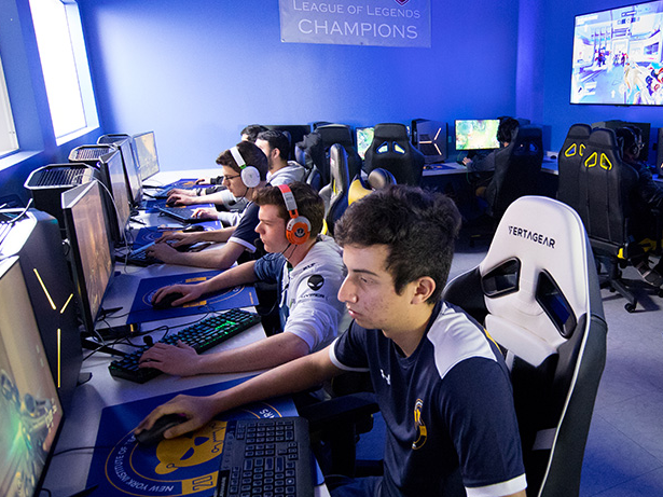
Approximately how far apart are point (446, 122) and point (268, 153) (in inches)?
110

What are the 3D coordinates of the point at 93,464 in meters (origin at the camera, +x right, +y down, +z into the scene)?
(-0.45, 0.43, 1.23)

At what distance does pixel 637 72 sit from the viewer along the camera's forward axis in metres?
4.47

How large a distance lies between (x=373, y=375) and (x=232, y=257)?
4.51 ft

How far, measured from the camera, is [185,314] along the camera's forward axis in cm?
199

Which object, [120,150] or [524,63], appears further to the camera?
[524,63]

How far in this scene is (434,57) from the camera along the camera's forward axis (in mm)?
5792

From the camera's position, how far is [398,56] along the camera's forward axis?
569 centimetres

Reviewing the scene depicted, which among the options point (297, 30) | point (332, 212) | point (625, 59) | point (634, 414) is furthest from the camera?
point (297, 30)

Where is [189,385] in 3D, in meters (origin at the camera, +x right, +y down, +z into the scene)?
(-0.34, 0.34, 1.48)

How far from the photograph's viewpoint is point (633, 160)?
3.99 meters

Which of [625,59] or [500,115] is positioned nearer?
[625,59]

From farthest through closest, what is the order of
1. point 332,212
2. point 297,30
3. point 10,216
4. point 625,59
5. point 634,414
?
point 297,30 → point 625,59 → point 332,212 → point 634,414 → point 10,216

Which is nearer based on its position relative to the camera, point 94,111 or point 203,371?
point 203,371

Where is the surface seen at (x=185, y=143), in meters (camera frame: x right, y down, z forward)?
(-1.34, -1.04, 5.51)

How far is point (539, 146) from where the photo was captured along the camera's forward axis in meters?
4.50

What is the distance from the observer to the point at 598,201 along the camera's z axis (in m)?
3.27

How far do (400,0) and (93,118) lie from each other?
3.19 m

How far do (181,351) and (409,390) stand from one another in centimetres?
71

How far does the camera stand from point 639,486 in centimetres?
181

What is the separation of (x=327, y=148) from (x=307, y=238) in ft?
11.7

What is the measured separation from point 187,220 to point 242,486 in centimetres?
258

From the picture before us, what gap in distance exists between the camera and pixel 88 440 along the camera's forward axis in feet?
4.32
